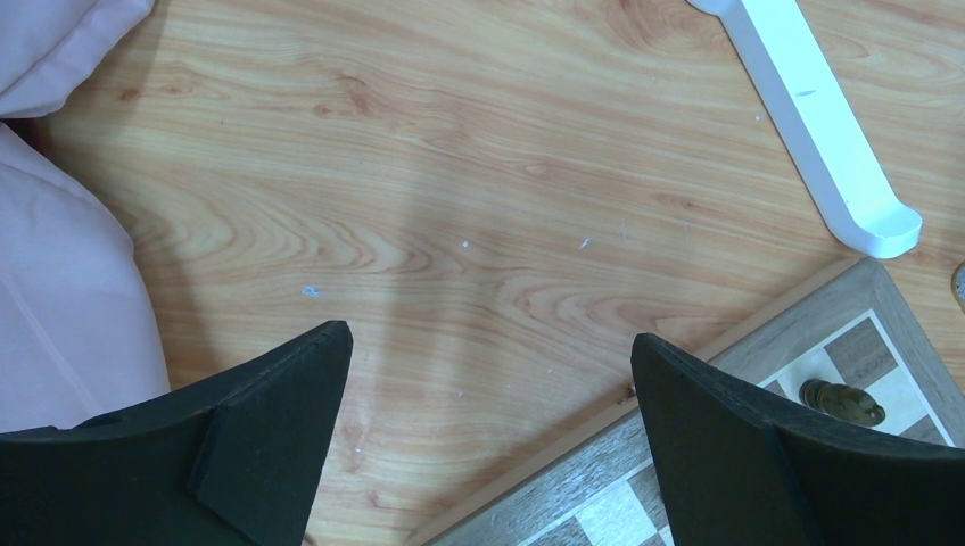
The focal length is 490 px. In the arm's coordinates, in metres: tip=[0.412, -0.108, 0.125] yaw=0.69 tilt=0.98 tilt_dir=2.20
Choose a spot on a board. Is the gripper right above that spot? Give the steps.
Board: pixel (839, 332)
Going straight down, the gripper lands at: (469, 334)
Offset right in the picture ≈ 0.189 m
Offset up in the picture ≈ 0.005 m
Picture right, in the arm's axes = (cos(yaw), sin(yaw)) = (cos(0.69), sin(0.69)) = (0.771, 0.637)
Picture up, in the arm's axes = (-sin(yaw), cos(yaw)) = (-0.637, 0.771)
Move = offset right × picture right + offset up × picture up = 0.189 × (0.771, 0.637) + 0.005 × (-0.637, 0.771) = (0.143, 0.124) m
Target = tip + move = (0.412, -0.108) + (0.143, 0.124) = (0.555, 0.016) m
Distance to move = √(0.143² + 0.124²) = 0.189 m
Lined up (within 0.02 m)? 0.189 ≥ 0.02, so no
